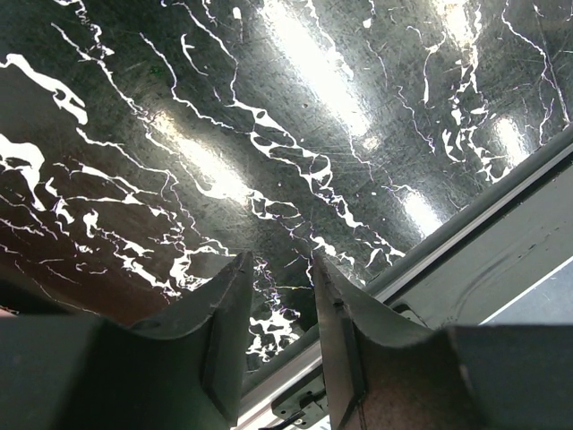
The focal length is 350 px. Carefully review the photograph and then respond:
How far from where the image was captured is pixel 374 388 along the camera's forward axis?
2.42 inches

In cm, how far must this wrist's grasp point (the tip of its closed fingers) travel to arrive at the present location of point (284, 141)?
14.1

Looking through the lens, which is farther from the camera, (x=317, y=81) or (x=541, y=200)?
(x=541, y=200)

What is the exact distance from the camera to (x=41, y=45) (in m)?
0.207

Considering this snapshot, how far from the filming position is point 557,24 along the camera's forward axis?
27.3cm

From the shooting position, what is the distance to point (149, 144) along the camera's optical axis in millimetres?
246

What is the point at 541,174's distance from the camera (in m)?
0.346

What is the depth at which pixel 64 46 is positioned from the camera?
0.209 m

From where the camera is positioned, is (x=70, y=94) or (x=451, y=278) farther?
(x=451, y=278)

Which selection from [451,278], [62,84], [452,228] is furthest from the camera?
[451,278]

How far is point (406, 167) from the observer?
0.989ft

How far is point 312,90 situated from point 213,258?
0.519 ft

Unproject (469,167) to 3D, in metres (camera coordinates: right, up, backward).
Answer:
(0.166, 0.047, -0.316)

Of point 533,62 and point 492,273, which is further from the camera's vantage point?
point 492,273

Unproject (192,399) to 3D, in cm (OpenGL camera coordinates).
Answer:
(-1.8, -3.4, -6.4)

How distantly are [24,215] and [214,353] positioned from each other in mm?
243

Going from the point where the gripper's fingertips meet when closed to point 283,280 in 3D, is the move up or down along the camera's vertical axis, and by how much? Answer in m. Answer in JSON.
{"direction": "down", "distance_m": 0.039}

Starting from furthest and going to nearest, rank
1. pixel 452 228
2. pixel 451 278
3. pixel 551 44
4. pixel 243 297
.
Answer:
1. pixel 451 278
2. pixel 452 228
3. pixel 551 44
4. pixel 243 297

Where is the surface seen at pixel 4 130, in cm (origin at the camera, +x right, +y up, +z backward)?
(-18.3, 5.7, -22.2)

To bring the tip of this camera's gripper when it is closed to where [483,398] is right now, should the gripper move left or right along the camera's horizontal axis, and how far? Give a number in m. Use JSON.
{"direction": "right", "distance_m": 0.021}

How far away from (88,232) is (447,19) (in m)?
0.312

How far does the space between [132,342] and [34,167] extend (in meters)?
0.253

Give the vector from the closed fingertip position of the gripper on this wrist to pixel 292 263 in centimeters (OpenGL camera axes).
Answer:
(0.6, -2.2, -17.2)

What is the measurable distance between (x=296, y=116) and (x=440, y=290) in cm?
25.3

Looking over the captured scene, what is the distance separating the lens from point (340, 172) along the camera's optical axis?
28.9 centimetres

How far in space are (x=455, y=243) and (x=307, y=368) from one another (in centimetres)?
21.3

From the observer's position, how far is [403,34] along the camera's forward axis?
25.0 cm
